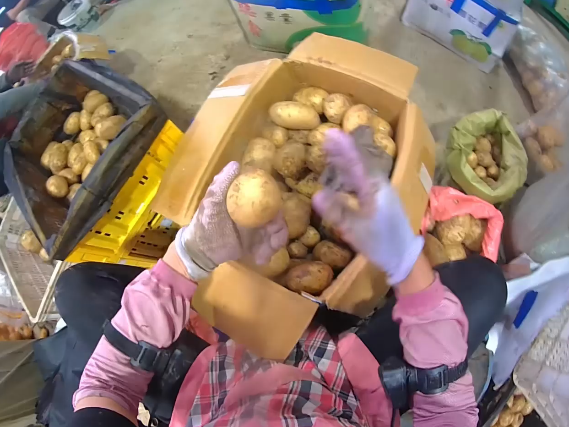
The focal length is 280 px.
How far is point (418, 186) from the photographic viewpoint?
507mm

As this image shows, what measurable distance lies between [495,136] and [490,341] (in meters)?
0.599

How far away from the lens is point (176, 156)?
1.963ft

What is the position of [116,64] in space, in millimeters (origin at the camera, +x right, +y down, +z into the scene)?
(-886, -847, 1186)

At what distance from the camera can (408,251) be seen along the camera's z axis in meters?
0.270

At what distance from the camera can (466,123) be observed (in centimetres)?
61.5

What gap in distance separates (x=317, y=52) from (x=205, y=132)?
1.026ft

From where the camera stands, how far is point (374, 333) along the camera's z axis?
1.356ft

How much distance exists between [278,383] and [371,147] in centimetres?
44.5

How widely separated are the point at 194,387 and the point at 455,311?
0.403m

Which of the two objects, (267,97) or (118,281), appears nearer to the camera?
(118,281)

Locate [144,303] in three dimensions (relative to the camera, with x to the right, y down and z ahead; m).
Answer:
(-0.171, 0.111, 0.305)

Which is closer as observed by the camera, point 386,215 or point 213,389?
point 386,215

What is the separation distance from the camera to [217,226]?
1.013ft

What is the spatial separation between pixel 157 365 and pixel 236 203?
9.60 inches

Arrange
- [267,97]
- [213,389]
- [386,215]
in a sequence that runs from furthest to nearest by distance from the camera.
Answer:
1. [267,97]
2. [213,389]
3. [386,215]

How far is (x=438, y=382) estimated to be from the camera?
24.7cm

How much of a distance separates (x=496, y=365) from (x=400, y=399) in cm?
54.1

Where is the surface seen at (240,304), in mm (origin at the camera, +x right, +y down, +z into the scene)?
(-75, 156, 463)

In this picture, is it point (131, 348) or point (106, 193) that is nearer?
point (131, 348)

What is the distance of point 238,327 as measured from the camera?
0.469 meters

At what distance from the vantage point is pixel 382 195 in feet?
0.892

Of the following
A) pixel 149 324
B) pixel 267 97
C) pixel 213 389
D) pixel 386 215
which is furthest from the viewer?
pixel 267 97
